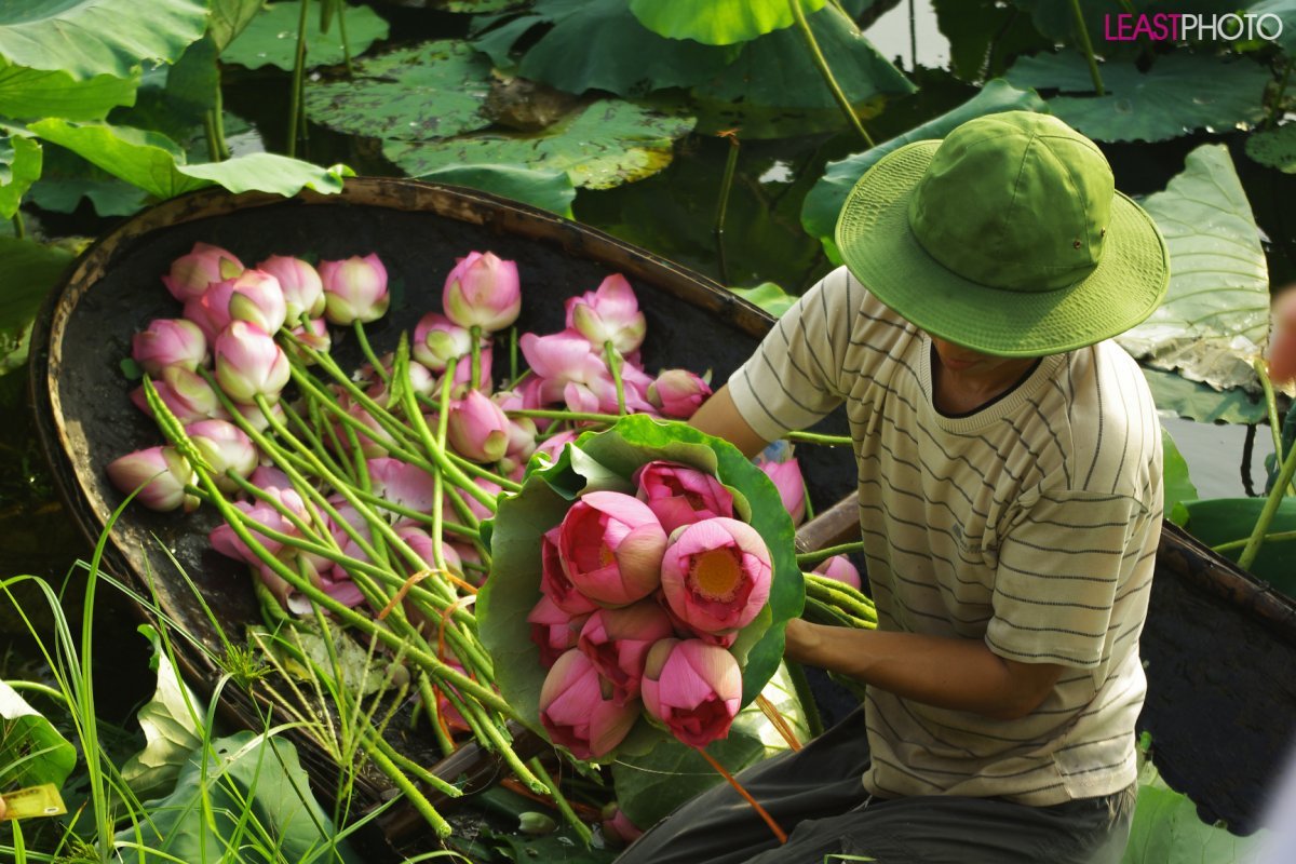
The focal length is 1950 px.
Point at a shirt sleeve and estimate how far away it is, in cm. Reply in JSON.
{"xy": [1067, 577], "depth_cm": 199.7}
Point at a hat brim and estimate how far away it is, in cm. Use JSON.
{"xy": [984, 305], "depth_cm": 190.3}
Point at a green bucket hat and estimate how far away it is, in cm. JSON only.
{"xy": [1004, 239], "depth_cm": 187.3}
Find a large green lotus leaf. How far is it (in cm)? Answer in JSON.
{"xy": [617, 472], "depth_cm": 194.0}
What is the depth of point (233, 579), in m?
2.902
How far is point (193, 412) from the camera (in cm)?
300.6
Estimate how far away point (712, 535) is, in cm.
177.1
